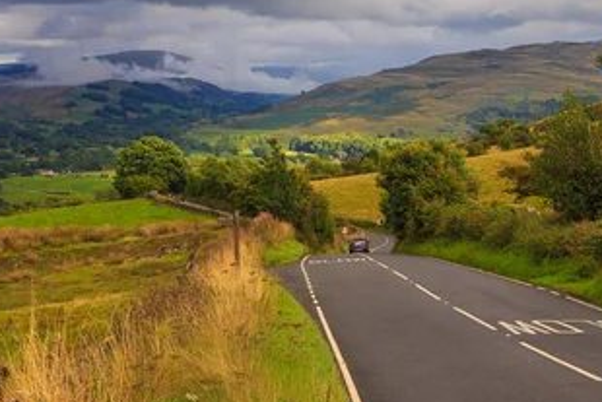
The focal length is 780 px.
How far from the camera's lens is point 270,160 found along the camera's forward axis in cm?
6639

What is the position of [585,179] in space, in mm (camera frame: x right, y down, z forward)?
(13355, -976, 35506)

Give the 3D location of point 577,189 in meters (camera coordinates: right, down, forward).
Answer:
(13.05, -0.52, 35.72)

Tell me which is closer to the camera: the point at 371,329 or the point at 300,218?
the point at 371,329

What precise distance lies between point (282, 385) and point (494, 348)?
19.3 ft

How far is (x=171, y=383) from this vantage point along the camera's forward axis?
11.1 m

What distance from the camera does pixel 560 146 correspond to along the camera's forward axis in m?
36.3

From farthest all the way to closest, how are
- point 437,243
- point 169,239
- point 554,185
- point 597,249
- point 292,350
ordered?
1. point 169,239
2. point 437,243
3. point 554,185
4. point 597,249
5. point 292,350

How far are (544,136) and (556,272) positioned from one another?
11034 mm

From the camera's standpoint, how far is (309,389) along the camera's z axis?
10.8m

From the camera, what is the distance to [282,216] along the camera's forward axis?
66.6 meters

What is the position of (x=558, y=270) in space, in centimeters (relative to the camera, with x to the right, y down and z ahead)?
(948, 260, 2809)

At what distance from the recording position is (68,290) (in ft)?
153

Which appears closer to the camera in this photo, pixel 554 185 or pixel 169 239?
pixel 554 185

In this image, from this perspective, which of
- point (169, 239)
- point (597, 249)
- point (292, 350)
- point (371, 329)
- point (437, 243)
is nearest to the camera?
point (292, 350)

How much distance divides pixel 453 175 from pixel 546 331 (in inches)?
1929

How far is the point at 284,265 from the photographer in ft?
142

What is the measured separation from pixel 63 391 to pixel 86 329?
1507cm

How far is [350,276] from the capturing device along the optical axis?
1297 inches

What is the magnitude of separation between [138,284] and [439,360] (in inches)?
1203

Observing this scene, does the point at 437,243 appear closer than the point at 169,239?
Yes

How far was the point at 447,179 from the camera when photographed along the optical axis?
6478 cm

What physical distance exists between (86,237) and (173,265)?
25.3 m
